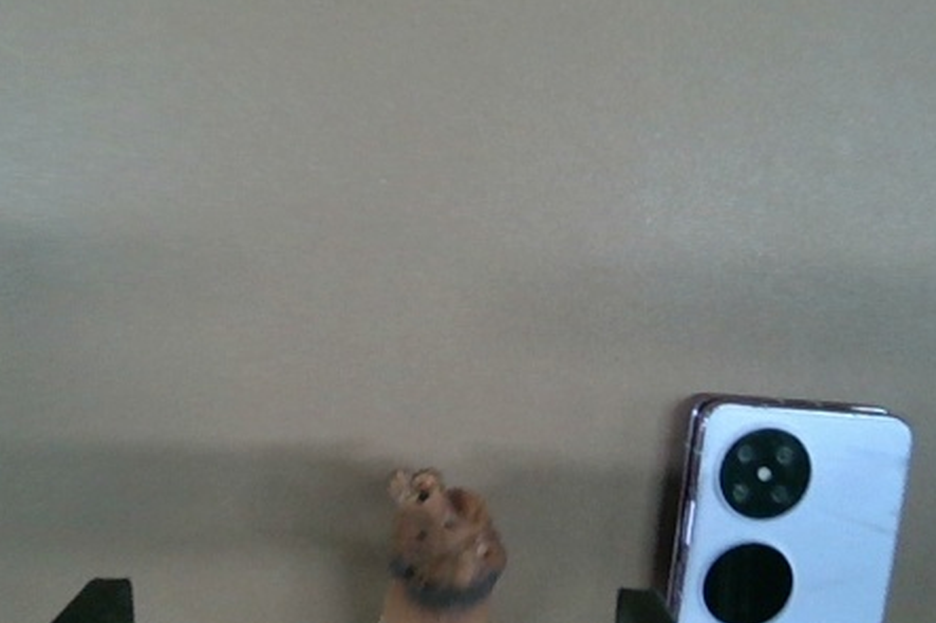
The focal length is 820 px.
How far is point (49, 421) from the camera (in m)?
0.274
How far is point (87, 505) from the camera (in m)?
0.278
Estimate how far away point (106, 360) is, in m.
0.272
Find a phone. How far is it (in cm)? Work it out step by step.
Location: (793, 484)
Edge pixels: (678, 512), (897, 538)
Span in the image = √((897 − 678)² + (538 − 512)²) = 221 px
Real span ≈ 7.4 cm
Distance = focal length × real span ÷ span in the image = 820 × 7.4 ÷ 221 = 27.5 cm
